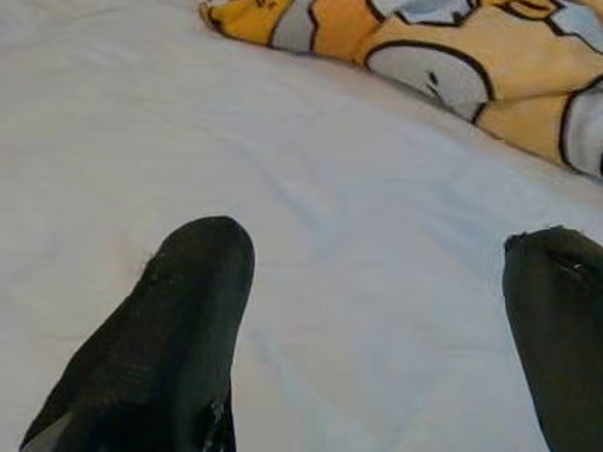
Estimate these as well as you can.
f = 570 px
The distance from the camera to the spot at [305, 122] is 0.449 m.
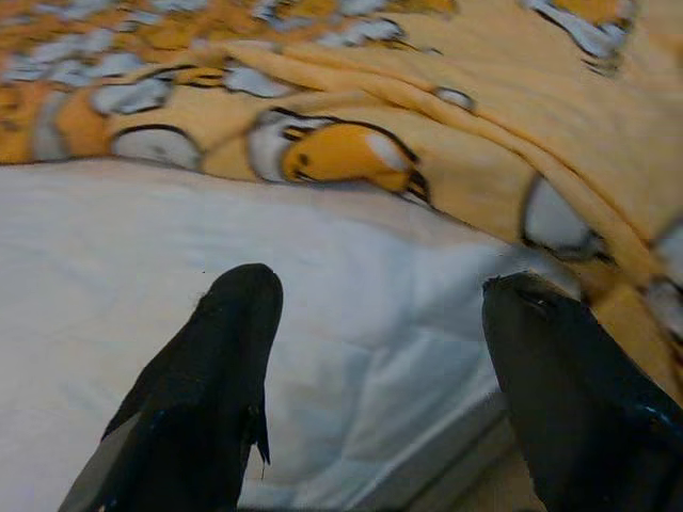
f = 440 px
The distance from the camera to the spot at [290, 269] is 0.352 m.
